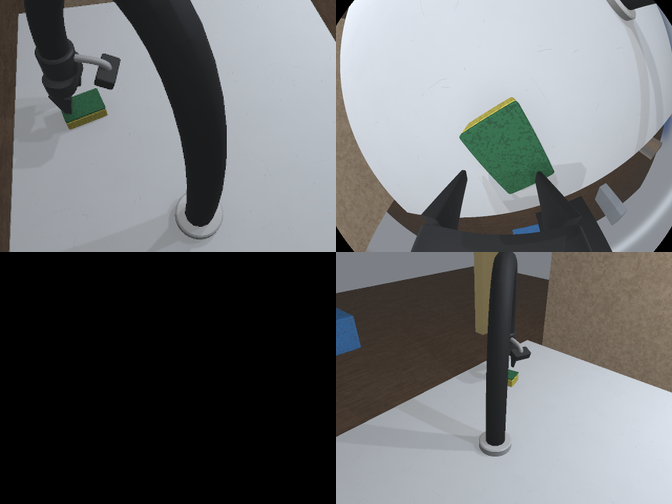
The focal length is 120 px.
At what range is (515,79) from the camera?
11.8 cm

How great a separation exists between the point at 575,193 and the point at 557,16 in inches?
83.15

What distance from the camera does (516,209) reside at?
7.57 inches

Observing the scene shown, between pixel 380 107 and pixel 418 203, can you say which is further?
pixel 418 203

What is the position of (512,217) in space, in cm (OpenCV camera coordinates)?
(14.7, 145.7, 156.6)

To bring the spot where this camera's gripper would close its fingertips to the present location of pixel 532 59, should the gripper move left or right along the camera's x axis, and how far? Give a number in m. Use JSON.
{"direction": "right", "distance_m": 0.033}

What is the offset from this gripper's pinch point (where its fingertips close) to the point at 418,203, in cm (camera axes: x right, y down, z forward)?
(-19.5, 12.9, 7.6)

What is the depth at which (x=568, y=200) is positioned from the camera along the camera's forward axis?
151.5 cm

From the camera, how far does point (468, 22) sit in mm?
93

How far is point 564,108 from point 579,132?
46 millimetres

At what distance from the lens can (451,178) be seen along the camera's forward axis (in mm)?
159

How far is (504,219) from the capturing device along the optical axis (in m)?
1.583

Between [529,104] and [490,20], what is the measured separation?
10.3 centimetres

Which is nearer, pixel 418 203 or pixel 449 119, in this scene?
pixel 449 119

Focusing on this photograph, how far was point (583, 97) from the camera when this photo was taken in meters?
0.126

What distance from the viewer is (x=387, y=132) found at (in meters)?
0.130

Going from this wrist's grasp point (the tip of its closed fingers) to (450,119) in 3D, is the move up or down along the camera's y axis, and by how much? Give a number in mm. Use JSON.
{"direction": "up", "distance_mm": 59}

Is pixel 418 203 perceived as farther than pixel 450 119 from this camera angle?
Yes

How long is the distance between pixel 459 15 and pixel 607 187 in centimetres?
257.5

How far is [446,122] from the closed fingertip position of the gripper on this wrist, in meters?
0.086

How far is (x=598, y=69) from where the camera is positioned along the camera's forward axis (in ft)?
0.372

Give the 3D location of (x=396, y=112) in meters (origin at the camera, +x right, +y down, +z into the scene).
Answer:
(-0.148, -0.019, 0.121)

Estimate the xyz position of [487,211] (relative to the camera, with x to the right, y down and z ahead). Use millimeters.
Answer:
(-32, 163, 191)

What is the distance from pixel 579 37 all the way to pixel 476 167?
21.5cm

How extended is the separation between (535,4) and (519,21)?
0.115 feet
